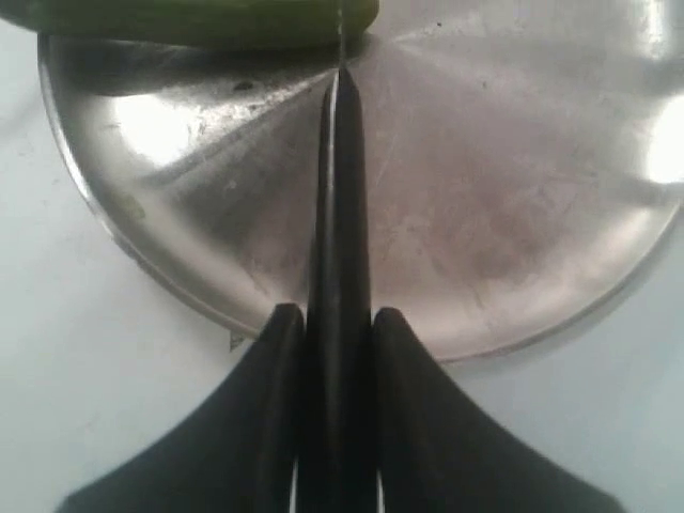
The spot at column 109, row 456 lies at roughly 19.5 centimetres from the camera.
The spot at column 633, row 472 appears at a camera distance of 20.0 centimetres.
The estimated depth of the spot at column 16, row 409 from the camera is 19.8 centimetres.
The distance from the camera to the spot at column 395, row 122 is 21.8 centimetres.
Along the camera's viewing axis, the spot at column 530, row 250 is 20.8 centimetres out.
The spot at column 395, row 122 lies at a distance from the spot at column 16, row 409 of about 18.3 centimetres.
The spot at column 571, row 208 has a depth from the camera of 21.3 centimetres.
